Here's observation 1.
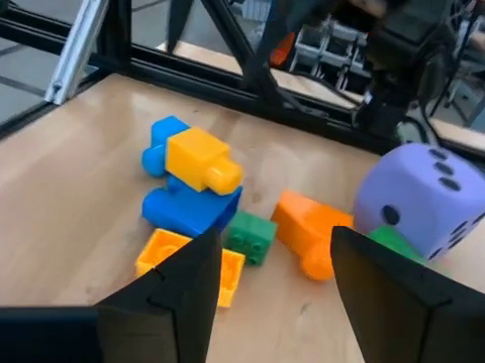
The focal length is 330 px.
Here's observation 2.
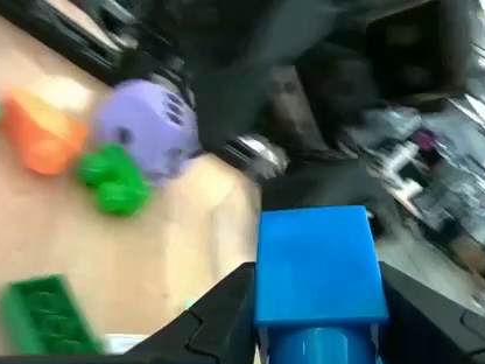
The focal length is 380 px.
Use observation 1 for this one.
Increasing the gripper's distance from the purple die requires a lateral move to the left.
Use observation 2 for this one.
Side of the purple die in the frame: left.
